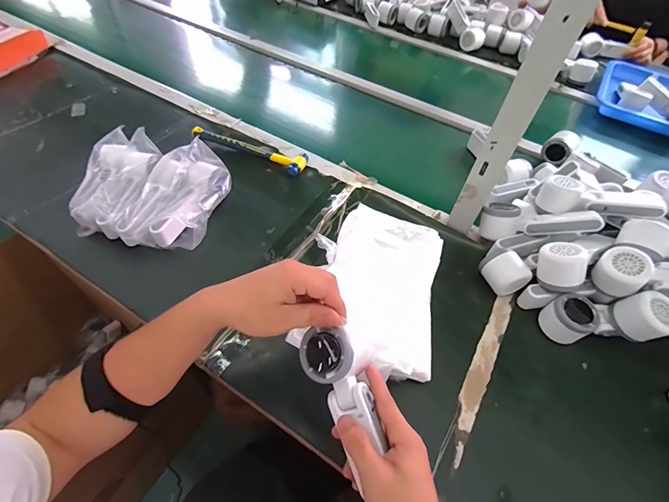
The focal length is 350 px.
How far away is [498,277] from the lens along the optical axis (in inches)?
20.34

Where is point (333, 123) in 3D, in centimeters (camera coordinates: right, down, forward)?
(-0.9, -88.5, 245.1)

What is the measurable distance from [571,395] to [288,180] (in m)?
0.55

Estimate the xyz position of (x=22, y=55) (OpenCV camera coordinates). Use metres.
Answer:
(-0.757, -0.476, 0.856)

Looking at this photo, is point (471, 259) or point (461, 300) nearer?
point (461, 300)

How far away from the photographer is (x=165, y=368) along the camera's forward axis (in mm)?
335

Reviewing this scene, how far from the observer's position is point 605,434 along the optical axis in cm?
45.7

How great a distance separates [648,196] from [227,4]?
2030 millimetres

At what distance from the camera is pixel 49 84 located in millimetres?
813

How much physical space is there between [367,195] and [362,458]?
1.455 ft

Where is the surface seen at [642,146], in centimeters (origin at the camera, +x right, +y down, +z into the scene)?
(78.9, -26.7, 90.3)

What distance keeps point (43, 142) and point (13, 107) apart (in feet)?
0.45

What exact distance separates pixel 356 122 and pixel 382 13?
49.02 inches

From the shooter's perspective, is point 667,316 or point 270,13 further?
point 270,13

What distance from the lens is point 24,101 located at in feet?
2.47

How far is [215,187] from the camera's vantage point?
58.7 centimetres

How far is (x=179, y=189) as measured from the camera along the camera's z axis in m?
0.56

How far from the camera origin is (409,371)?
424mm

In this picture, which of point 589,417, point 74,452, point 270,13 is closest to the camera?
point 74,452

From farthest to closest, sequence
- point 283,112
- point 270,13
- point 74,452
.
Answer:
1. point 283,112
2. point 270,13
3. point 74,452

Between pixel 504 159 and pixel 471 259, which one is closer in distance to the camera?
pixel 504 159

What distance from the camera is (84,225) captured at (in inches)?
21.49

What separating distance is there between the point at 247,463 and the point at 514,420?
38.5 cm
